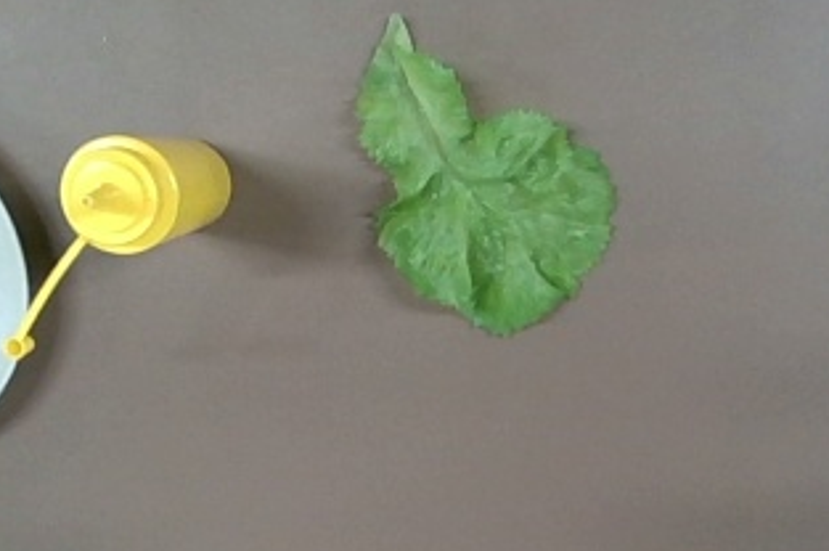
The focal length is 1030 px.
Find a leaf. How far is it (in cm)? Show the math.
Position in the image: (496, 221)
Edge pixels: (360, 122), (587, 274)
Span in the image = √((587 - 360)² + (274 - 122)²) = 273 px
Real span ≈ 14.4 cm
Distance from the camera = focal length · real span / span in the image = 1030 · 14.4 / 273 = 54.3 cm
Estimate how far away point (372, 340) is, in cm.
57.1
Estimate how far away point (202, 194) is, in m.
0.48
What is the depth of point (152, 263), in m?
0.56
